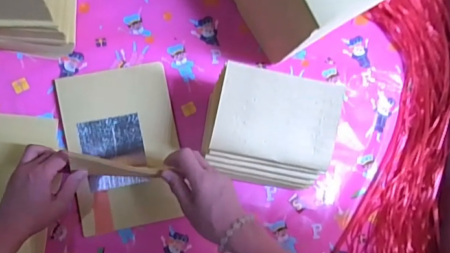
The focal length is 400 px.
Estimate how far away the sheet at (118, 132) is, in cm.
58.5
